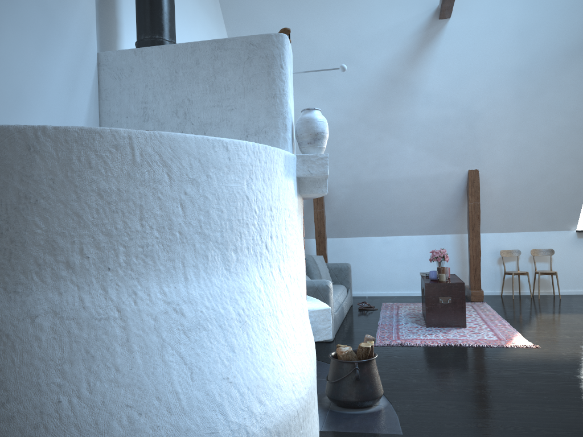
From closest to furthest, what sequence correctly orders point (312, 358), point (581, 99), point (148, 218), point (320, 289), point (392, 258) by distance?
point (148, 218) → point (312, 358) → point (320, 289) → point (581, 99) → point (392, 258)

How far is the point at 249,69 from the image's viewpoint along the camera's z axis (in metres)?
2.96

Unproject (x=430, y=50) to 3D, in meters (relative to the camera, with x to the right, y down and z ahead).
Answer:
(1.66, -2.02, 6.06)

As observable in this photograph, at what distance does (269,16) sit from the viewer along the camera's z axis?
19.8 ft

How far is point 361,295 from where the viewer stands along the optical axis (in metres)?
8.13

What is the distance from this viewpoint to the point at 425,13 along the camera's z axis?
5796 mm

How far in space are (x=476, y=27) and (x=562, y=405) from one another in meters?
4.33

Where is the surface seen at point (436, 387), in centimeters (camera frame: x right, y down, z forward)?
(103, 119, 357)

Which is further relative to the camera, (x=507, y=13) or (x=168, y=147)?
(x=507, y=13)

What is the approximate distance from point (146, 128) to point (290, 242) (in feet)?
3.80

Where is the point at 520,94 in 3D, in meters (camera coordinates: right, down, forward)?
(2.84, -1.54, 6.27)

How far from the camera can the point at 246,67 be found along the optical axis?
2958mm

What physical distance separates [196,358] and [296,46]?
5.10 meters

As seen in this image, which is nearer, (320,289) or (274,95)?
(274,95)

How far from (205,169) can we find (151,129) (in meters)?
1.04

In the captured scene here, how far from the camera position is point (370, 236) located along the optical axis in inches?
320

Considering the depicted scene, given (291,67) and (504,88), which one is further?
(504,88)

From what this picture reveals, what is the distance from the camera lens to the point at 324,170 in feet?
9.62

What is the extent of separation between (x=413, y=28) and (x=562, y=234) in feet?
13.0

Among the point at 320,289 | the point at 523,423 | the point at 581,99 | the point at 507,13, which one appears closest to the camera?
the point at 523,423

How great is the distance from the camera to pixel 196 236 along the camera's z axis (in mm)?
2160

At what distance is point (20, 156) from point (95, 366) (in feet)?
2.67

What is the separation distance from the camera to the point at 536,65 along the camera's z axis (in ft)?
19.7
